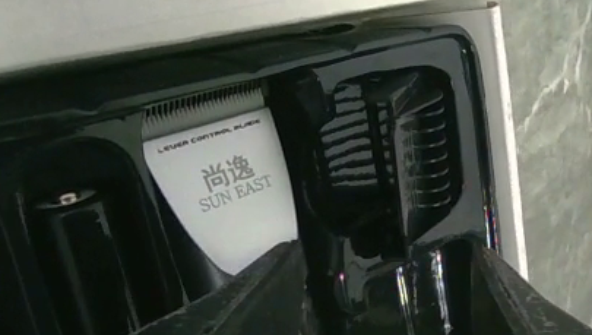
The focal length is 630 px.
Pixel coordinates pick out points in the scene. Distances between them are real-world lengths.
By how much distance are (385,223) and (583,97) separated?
9.39 inches

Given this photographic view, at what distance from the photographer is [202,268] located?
0.16 meters

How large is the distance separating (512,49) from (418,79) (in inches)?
5.73

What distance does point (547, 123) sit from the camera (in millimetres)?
344

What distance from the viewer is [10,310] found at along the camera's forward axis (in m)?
0.13

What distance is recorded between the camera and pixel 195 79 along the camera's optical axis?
0.15 m

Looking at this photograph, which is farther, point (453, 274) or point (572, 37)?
point (572, 37)

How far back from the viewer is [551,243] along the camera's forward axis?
35.8 cm

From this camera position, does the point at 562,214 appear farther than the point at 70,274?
Yes

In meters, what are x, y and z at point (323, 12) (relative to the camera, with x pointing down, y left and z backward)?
(-0.038, -0.007, -0.158)

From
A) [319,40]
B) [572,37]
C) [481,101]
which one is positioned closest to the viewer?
[319,40]

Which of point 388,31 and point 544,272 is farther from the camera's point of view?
point 544,272

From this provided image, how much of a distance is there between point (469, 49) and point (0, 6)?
13.7cm

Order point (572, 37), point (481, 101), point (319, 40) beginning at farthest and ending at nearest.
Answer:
1. point (572, 37)
2. point (481, 101)
3. point (319, 40)

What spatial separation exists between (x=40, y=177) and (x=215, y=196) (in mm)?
44

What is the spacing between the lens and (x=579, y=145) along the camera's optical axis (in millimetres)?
369

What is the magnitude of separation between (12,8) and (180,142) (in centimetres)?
5.3

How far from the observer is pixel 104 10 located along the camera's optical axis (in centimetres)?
12.6

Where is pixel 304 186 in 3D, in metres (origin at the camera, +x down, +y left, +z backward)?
(0.005, -0.003, -0.180)

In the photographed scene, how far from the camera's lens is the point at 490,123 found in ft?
0.70

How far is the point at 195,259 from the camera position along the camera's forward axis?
0.16 metres

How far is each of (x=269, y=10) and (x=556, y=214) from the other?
27.2 cm

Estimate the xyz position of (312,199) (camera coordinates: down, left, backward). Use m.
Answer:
(0.009, -0.005, -0.181)
